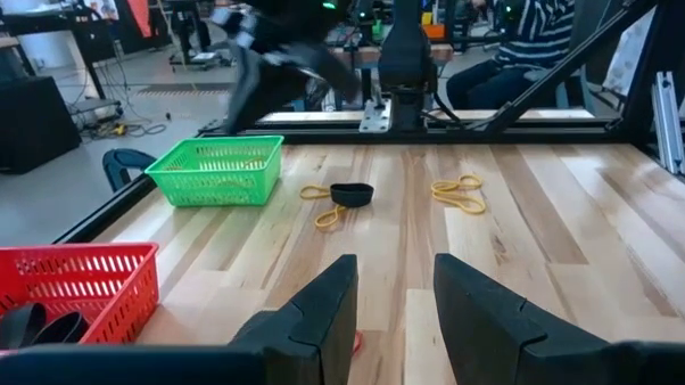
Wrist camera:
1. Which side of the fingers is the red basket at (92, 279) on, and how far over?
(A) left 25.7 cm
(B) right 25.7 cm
A
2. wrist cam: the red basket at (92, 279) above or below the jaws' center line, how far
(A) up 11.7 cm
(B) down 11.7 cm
B
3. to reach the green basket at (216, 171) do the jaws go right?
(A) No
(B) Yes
A
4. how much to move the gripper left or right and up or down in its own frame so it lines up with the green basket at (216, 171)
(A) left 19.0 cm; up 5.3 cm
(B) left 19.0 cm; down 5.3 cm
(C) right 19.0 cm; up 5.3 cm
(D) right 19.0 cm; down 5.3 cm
B
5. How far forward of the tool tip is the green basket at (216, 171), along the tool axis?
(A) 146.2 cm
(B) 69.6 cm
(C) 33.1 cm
C
